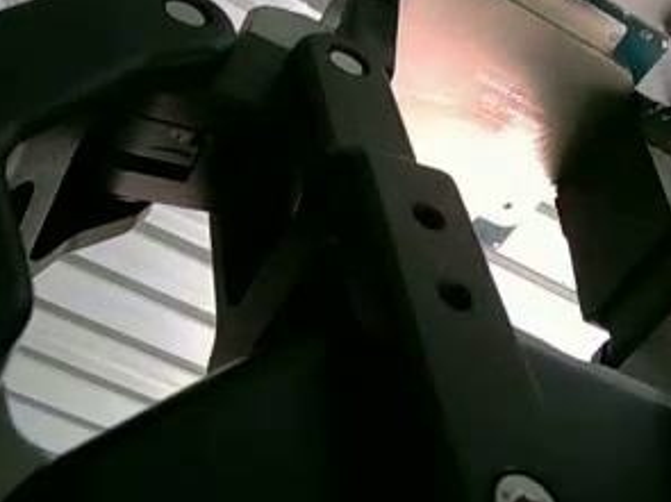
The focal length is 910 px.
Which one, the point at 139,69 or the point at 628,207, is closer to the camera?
the point at 139,69

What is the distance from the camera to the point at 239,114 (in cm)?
10.5

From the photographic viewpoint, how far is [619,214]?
0.443 ft

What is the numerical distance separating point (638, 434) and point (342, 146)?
0.131 feet

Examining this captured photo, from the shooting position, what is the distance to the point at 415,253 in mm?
81

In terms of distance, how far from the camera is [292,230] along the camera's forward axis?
0.098m

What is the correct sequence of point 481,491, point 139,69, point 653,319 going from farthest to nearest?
point 653,319
point 139,69
point 481,491

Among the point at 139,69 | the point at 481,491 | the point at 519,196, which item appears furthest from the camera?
the point at 519,196

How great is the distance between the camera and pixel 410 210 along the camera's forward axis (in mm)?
85

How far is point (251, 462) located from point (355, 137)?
0.039m

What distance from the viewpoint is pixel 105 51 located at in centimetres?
9.5

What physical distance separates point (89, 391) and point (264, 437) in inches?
20.11

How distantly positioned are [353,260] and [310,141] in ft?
0.063

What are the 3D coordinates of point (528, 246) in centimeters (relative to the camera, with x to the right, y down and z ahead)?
(9.9, -0.2, 45.7)

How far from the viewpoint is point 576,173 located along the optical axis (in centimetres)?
15.1

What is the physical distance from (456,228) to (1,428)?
42 millimetres

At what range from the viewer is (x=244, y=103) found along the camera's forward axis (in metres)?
0.104

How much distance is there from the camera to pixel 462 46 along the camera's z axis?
14.2cm

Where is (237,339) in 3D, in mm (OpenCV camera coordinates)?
(-11, 10, 104)

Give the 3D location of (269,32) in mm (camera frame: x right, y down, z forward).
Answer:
(-9, -29, 117)

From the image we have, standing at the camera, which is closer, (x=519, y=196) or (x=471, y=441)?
(x=471, y=441)

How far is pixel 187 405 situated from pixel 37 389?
521 millimetres

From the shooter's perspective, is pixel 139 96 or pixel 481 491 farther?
pixel 139 96
